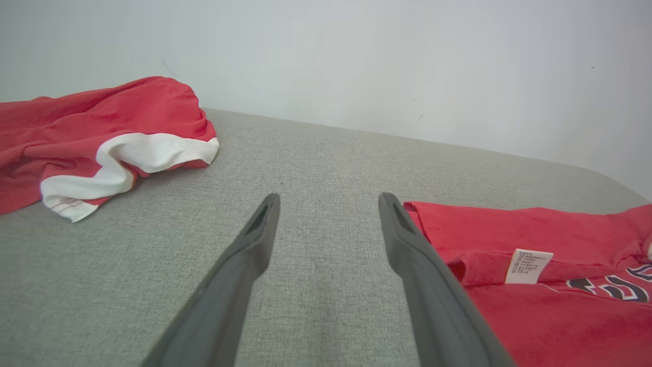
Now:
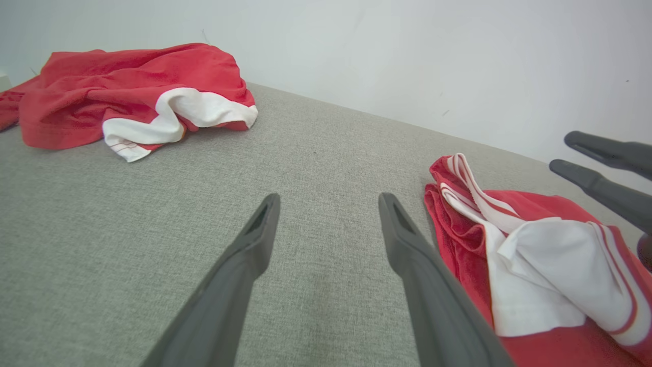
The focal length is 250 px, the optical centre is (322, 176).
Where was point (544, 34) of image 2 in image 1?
[505, 30]
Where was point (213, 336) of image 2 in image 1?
on the gripper
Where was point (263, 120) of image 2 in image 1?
[225, 152]
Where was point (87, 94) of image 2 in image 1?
[24, 151]
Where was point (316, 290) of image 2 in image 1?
[285, 350]
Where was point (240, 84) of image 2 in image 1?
[200, 116]
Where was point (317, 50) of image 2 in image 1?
[283, 69]
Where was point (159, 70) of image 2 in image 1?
[110, 111]
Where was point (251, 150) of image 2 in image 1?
[211, 190]
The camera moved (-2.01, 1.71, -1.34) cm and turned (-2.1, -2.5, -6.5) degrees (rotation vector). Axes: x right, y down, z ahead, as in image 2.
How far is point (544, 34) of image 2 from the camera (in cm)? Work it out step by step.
Match in image 1: (505, 30)
Lens distortion: too large to triangulate
Depth ~ 47.1 cm
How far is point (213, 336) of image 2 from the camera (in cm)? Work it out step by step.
Match in image 1: it moves with the camera, so can't triangulate
Depth ~ 5.5 cm
